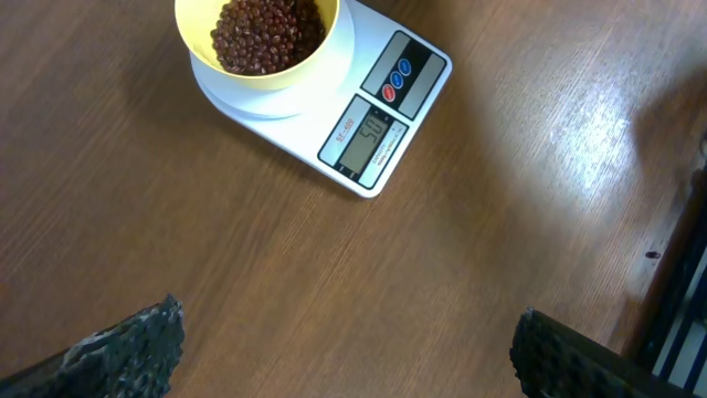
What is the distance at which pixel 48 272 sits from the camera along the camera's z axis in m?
0.311

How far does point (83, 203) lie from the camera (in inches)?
12.64

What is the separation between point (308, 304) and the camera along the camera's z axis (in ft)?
1.009

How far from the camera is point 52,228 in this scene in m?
0.317

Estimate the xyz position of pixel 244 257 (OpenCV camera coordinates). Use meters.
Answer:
(-0.096, 0.050, 0.314)

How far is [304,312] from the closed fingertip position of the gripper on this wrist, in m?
0.224

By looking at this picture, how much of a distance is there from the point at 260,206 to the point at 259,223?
1.6cm

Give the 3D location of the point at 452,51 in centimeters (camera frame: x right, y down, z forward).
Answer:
(9.6, -14.4, 34.8)

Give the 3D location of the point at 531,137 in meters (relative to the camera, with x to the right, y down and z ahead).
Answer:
(0.166, -0.058, 0.334)

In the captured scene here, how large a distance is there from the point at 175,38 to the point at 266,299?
0.267m

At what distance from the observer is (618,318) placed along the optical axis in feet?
1.008

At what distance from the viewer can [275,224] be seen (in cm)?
31.9

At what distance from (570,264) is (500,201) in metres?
0.081

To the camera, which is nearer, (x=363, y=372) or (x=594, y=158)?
(x=363, y=372)

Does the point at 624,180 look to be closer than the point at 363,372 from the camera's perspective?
No

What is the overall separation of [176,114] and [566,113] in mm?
369

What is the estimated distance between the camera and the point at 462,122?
1.102 ft

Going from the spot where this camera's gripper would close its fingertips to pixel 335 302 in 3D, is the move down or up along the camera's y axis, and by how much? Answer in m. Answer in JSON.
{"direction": "down", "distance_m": 0.054}

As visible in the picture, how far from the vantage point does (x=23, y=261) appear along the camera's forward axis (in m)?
0.312

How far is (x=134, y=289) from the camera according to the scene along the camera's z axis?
30.9 cm

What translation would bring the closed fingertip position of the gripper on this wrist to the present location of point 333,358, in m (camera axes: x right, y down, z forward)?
(-0.017, 0.100, 0.205)

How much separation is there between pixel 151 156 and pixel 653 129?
1.546ft

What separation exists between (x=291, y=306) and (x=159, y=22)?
11.96 inches

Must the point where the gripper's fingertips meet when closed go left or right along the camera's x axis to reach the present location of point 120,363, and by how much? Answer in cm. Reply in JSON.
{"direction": "left", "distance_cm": 4.6}

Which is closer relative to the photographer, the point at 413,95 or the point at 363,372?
the point at 363,372
